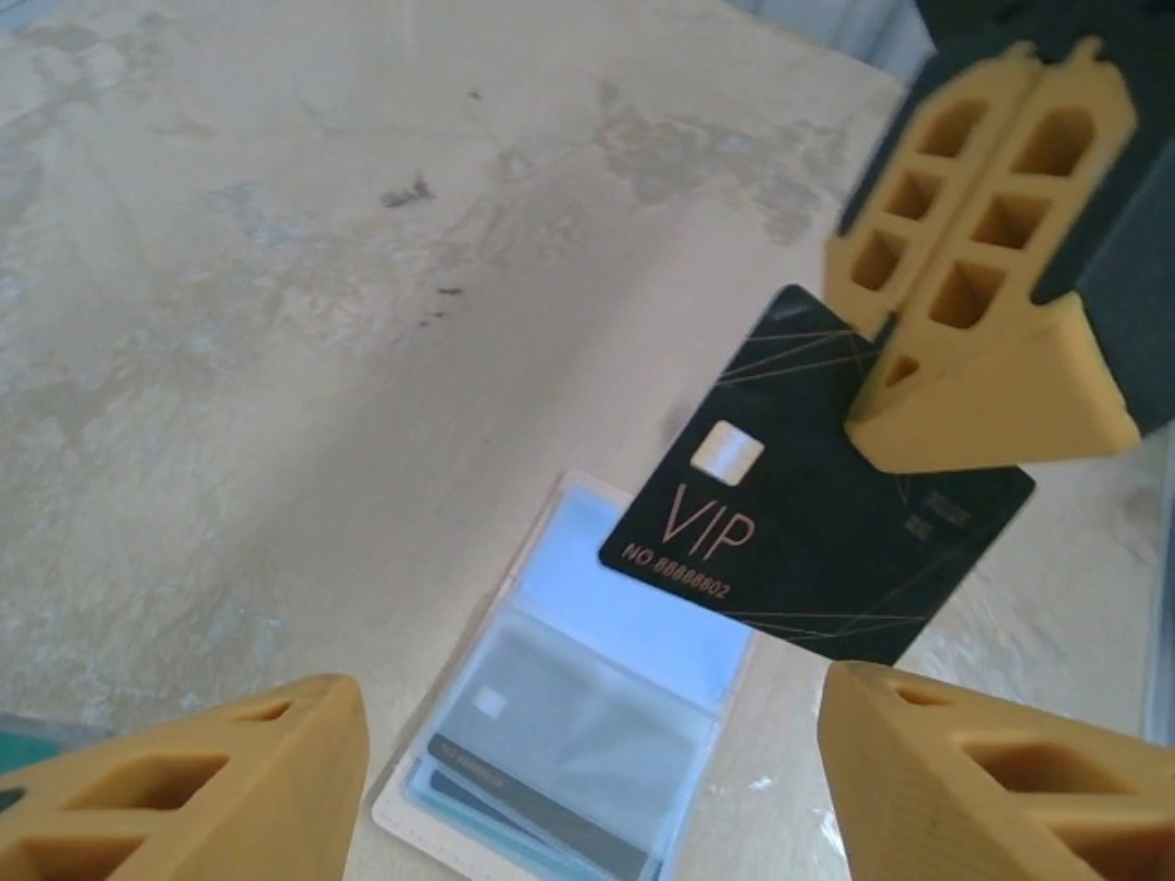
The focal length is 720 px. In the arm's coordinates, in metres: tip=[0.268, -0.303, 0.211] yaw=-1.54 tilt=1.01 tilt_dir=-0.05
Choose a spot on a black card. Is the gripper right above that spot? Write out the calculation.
Black card: at (808, 524)
Spot straight below the gripper: (517, 809)
Gap right in the image ≈ 0.042 m
Gap up in the image ≈ 0.035 m
Image right, in the arm's axes = (cos(yaw), sin(yaw)) = (cos(-1.54), sin(-1.54)) = (0.031, -1.000)
Image up, in the arm's axes = (-sin(yaw), cos(yaw)) = (1.000, 0.031)
Move = gap right × image right + gap up × image up = 0.042 × (0.031, -1.000) + 0.035 × (1.000, 0.031) = (0.036, -0.041) m
Goal = tip + move = (0.268, -0.303) + (0.036, -0.041) = (0.304, -0.344) m
Length of the move = √(0.036² + (-0.041)²) = 0.055 m
Lined up (within 0.02 m)? 0.055 ≥ 0.02, so no
